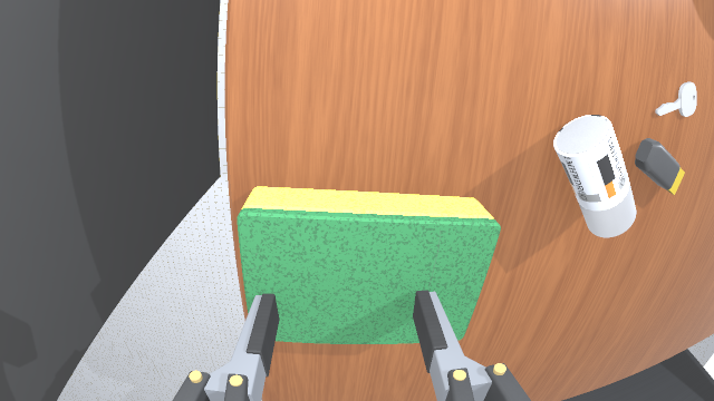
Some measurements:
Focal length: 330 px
Prompt: Under 0.3 m from the camera, the battery at (597, 174)? Reply YES or NO.
Response: YES

Prompt: Compared with the point at (107, 131), is the key at (682, 103) farther from the camera? Reply YES or NO.
Response: NO

Prompt: how far is it the point at (229, 324) to the plug at (658, 165)
No need to be exact.
Response: 1.22 m

Prompt: Next: the point at (646, 18) or the point at (229, 324), which is closer to the camera?
Response: the point at (646, 18)

